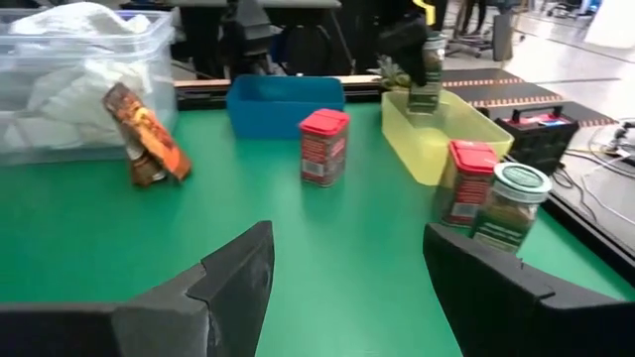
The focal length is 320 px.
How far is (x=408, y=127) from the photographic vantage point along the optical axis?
447 mm

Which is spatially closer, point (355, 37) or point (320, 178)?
point (320, 178)

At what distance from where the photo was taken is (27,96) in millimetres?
390

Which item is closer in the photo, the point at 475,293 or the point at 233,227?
the point at 475,293

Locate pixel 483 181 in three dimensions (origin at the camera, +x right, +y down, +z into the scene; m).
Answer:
(0.167, 0.002, 0.331)

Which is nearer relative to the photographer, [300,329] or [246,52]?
[300,329]

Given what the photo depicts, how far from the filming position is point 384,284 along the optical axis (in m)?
0.307

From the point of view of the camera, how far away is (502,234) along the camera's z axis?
0.923ft

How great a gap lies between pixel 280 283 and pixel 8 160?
43.2cm

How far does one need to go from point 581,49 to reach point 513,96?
2499 millimetres

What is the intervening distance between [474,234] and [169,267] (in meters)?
0.294

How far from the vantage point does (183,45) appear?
2.922ft

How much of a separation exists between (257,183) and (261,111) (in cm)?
13.1

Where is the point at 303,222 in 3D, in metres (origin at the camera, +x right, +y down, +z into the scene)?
(-0.022, 0.049, 0.372)

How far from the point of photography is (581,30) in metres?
4.468

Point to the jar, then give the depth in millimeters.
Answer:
[425, 88], 459 millimeters

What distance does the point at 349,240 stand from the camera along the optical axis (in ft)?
1.152

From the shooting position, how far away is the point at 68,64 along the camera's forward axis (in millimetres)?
379
